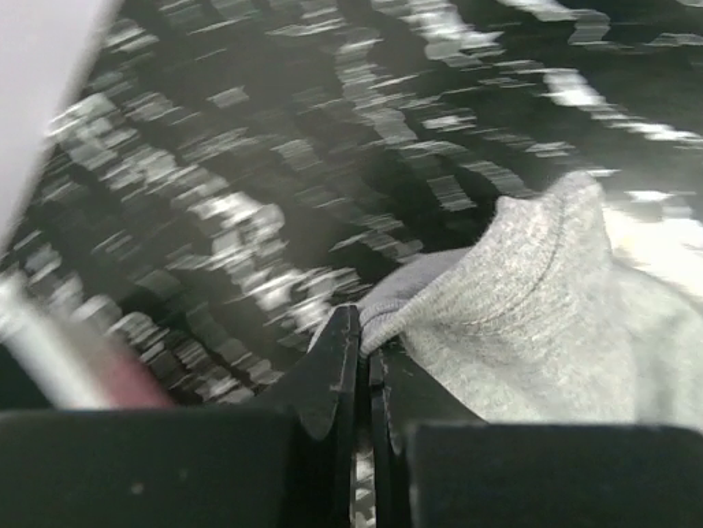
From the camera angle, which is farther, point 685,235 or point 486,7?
point 486,7

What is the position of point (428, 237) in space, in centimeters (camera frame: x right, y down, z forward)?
(5.3, -1.8, 36.4)

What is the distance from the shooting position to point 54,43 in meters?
0.416

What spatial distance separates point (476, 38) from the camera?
343mm

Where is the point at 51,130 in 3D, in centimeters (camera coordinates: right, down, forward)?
(-25.3, -11.3, 45.5)

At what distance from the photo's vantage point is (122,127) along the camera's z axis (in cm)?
43.3

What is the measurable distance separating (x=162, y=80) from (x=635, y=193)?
1.156 ft

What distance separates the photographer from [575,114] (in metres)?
0.328

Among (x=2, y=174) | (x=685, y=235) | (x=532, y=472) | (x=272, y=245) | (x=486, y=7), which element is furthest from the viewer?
(x=2, y=174)

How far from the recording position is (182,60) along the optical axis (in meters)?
0.411

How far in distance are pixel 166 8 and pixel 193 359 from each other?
0.274 metres

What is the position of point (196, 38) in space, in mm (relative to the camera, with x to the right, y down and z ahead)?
(-118, -171, 406)

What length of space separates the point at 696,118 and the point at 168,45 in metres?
0.374

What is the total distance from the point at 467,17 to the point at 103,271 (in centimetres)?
34.5

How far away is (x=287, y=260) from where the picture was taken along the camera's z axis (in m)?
0.398

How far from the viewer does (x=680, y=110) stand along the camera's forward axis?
0.310 m

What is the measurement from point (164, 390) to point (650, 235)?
1.238 feet

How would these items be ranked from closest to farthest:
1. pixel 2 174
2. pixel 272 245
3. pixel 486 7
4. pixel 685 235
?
pixel 685 235 < pixel 486 7 < pixel 272 245 < pixel 2 174

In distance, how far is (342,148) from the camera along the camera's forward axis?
1.237 feet

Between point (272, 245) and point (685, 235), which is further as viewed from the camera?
point (272, 245)

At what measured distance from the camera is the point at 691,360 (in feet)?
1.028

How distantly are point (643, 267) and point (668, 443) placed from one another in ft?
1.094

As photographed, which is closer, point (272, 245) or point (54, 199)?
point (272, 245)
